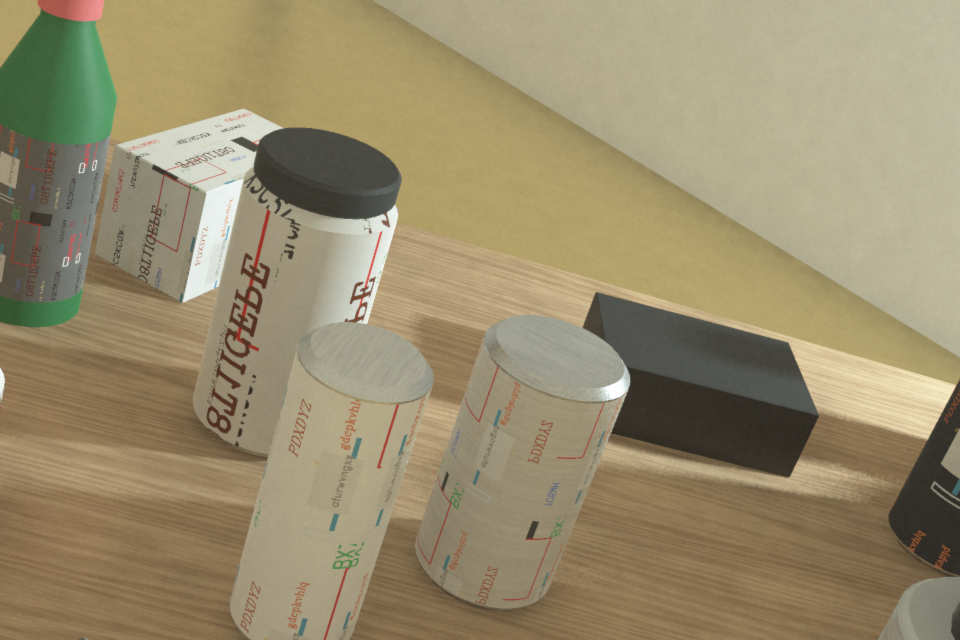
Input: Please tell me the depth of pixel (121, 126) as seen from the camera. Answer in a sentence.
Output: I'd say 116.0 in.
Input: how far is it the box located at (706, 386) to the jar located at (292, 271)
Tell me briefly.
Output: Somewhere around 10.6 in.
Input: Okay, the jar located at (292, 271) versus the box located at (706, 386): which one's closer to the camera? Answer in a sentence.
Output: The jar is nearer the lens.
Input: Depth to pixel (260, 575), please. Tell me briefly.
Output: Approximately 21.7 in.
